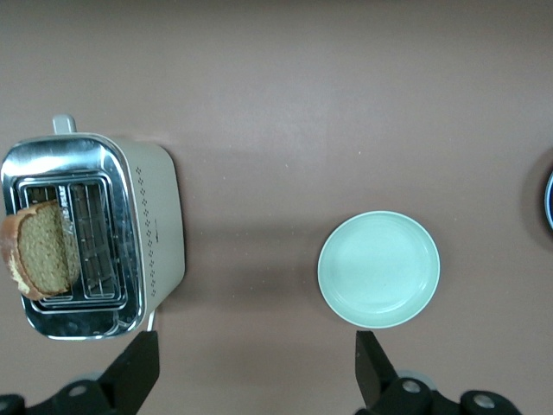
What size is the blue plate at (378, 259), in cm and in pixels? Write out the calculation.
Real span ≈ 19.9 cm
Edges: (318, 269), (439, 269)
Span in the image = 439 − 318 = 121 px
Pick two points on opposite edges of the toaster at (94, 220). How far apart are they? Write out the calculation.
Real span ≈ 24.4 cm
Edges: (81, 133), (113, 337)
Span in the image = √((113 − 81)² + (337 − 133)²) = 206 px
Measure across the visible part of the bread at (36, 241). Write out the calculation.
Real span ≈ 10.1 cm
Edges: (25, 208), (54, 294)
Span in the image = √((54 − 25)² + (294 − 208)²) = 91 px
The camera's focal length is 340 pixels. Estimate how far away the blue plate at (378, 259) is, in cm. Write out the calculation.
Depth = focal length × real span / span in the image = 340 × 19.9 / 121 = 55.9 cm
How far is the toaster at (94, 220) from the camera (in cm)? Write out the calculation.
Depth = focal length × real span / span in the image = 340 × 24.4 / 206 = 40.3 cm
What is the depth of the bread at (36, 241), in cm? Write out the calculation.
Depth = focal length × real span / span in the image = 340 × 10.1 / 91 = 37.7 cm
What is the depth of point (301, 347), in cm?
59.3
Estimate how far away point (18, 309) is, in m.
0.605
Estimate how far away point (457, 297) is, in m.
0.571
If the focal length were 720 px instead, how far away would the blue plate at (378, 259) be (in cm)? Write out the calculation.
Depth = focal length × real span / span in the image = 720 × 19.9 / 121 = 118.4 cm
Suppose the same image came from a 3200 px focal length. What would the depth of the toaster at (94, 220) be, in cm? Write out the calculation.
Depth = focal length × real span / span in the image = 3200 × 24.4 / 206 = 379.0 cm
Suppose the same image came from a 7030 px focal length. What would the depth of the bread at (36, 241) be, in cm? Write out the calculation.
Depth = focal length × real span / span in the image = 7030 × 10.1 / 91 = 780.3 cm
